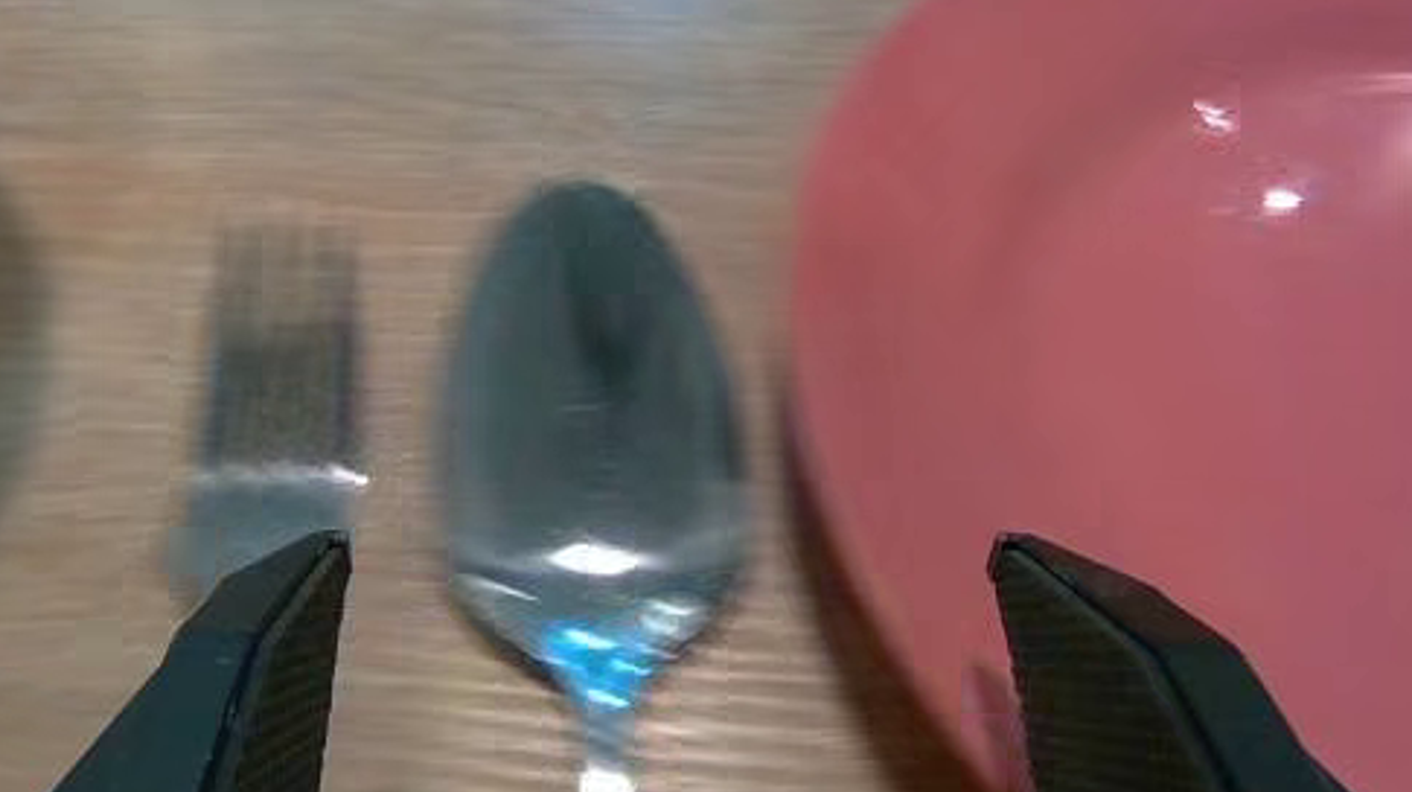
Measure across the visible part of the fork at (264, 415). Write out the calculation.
Real span ≈ 2.2 cm
Edges: (205, 405), (360, 431)
Span in pixels = √((360 − 205)² + (431 − 405)²) = 157 px
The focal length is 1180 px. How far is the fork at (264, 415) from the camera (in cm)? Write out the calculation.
Distance = focal length × real span ÷ span in pixels = 1180 × 2.2 ÷ 157 = 16.5 cm
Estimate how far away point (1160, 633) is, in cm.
8.4
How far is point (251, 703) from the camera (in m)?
0.08
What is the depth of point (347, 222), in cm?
17.8
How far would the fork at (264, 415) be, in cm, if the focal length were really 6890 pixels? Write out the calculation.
Distance = focal length × real span ÷ span in pixels = 6890 × 2.2 ÷ 157 = 96.5 cm
